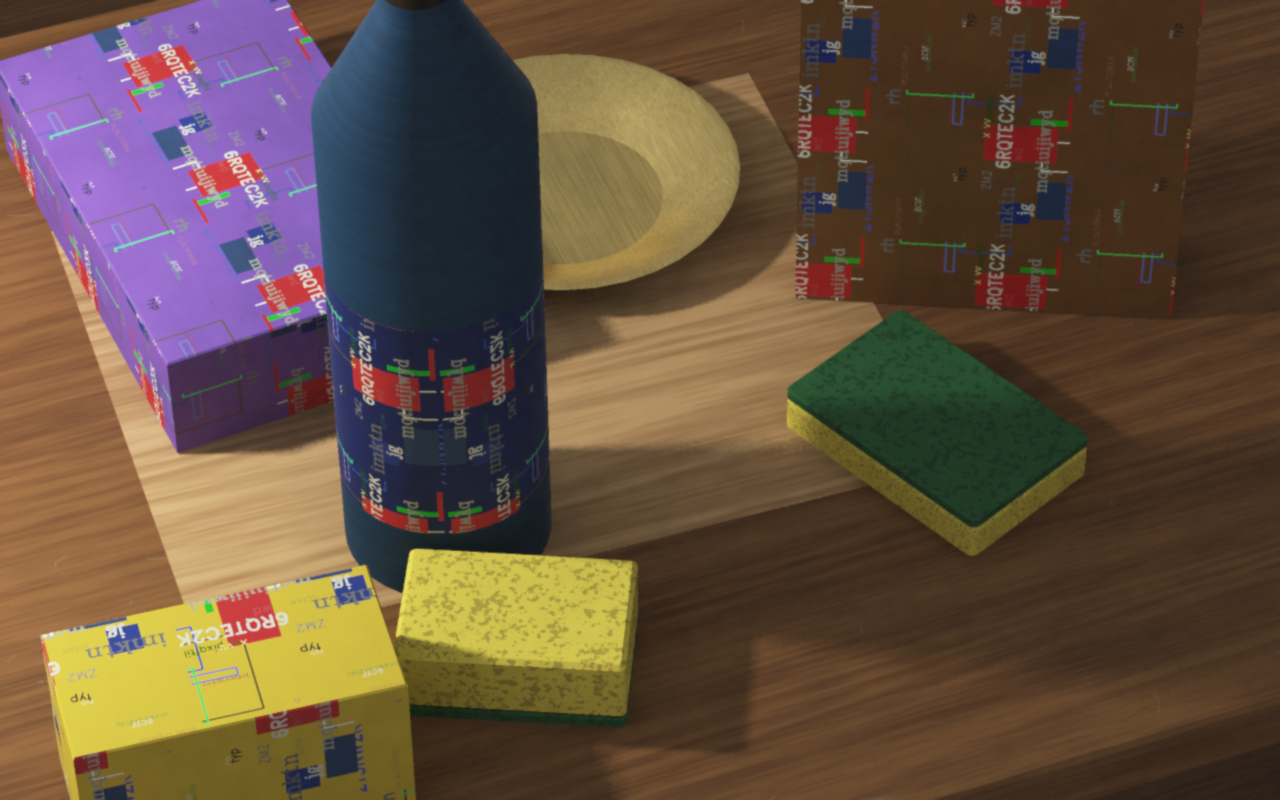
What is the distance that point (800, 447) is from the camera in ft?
6.268

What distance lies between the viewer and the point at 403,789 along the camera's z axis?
5.763 feet

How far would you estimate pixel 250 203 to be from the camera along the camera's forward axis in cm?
194.4

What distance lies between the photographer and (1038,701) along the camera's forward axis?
5.926ft

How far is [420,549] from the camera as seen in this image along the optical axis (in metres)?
1.819

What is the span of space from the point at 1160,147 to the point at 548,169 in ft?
0.983

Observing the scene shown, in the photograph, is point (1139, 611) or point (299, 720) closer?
point (299, 720)

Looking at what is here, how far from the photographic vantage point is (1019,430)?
188.2 cm

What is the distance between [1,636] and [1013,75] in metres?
0.486

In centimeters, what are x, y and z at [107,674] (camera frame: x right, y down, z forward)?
(-20.7, 10.7, 172.0)

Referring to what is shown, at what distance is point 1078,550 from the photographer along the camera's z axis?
73.46 inches

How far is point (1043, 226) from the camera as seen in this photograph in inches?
76.07

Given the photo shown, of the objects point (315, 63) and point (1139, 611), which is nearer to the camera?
point (1139, 611)

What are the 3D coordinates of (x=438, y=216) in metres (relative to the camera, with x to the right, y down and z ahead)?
(-0.077, -0.070, 1.697)

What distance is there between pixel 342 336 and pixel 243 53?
0.289 metres

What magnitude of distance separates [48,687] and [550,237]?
0.334 meters

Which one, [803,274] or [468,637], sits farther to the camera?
[803,274]
